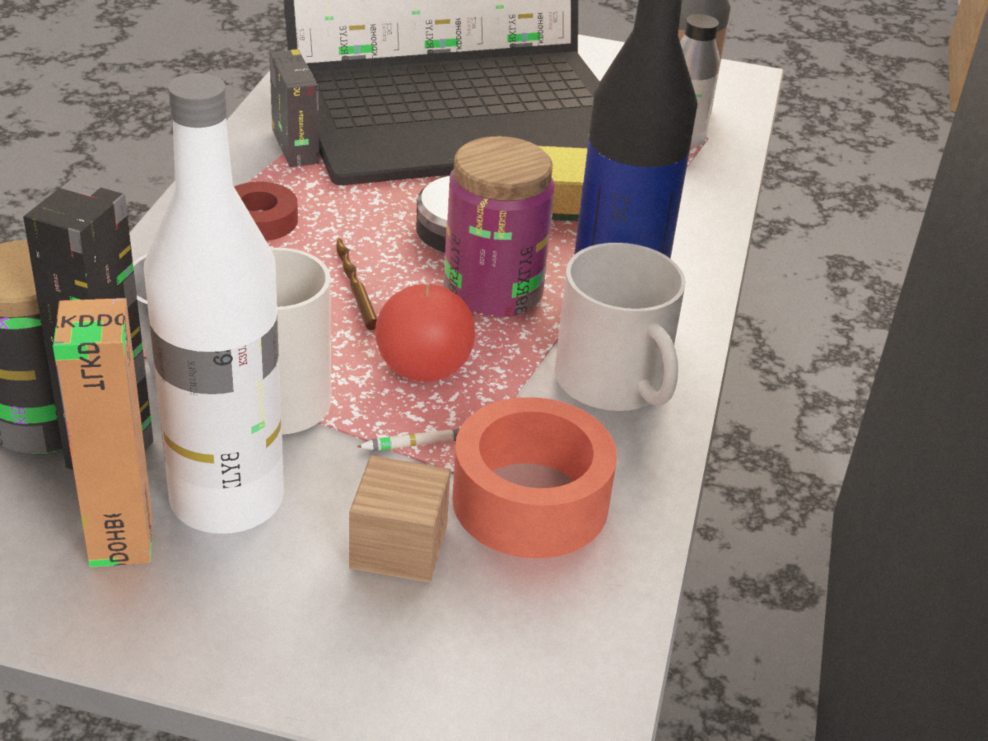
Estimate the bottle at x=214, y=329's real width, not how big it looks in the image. My estimate is 7.4 centimetres.
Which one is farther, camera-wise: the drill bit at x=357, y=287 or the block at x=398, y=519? The drill bit, by depth.
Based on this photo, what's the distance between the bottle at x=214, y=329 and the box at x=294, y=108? 47.6 centimetres or so.
